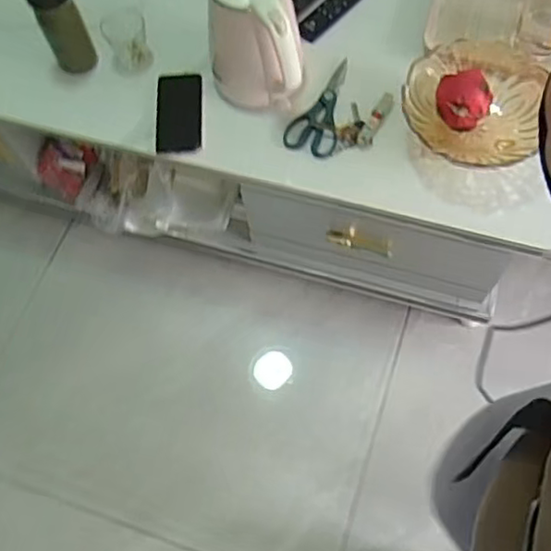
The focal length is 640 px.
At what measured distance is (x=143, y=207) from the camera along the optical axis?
135.7cm

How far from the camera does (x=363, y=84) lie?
1097mm

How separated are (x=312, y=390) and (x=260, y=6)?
31.25 inches

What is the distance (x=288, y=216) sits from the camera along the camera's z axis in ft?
4.040

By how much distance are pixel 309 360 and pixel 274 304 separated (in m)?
0.149

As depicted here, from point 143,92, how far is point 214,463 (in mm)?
738

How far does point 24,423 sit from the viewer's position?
4.524 ft

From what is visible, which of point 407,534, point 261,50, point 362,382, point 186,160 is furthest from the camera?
point 362,382

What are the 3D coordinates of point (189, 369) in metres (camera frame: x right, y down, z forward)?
(-0.188, 0.204, 1.420)

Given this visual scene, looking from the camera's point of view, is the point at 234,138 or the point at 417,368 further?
the point at 417,368

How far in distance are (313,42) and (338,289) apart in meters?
0.521

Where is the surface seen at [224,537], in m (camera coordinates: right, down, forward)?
(-0.099, 0.509, 1.274)

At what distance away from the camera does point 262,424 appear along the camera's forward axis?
1351mm

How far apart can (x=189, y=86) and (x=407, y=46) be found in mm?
416

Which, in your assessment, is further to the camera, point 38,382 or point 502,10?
point 38,382

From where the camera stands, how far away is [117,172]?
4.446 feet

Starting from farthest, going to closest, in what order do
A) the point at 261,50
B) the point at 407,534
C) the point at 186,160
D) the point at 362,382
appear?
1. the point at 362,382
2. the point at 407,534
3. the point at 186,160
4. the point at 261,50

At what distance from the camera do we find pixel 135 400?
1.383 m

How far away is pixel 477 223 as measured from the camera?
97.6 cm

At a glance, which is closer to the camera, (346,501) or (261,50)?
(261,50)

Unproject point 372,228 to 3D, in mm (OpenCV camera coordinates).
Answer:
(181, -87, 1192)

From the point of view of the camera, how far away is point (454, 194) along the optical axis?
0.993 meters

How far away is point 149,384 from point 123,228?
0.342 metres
